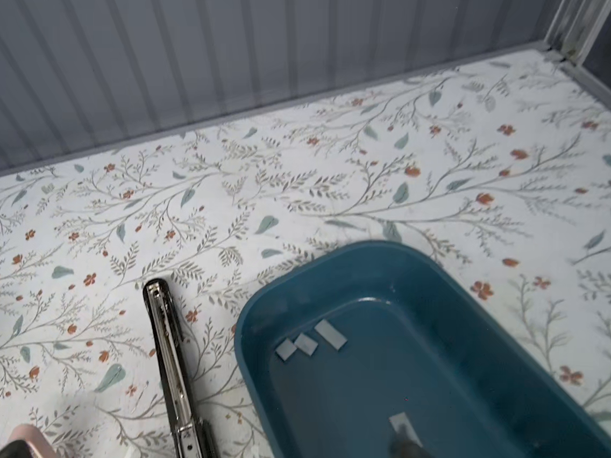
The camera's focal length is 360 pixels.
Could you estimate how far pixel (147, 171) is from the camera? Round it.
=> 49 cm
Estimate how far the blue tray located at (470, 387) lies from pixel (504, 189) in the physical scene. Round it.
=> 21 cm
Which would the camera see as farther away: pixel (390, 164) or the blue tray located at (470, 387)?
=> Pixel (390, 164)
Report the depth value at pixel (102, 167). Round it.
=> 50 cm
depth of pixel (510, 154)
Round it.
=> 47 cm
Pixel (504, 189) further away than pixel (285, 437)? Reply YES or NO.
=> YES
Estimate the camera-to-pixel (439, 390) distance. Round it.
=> 30 cm
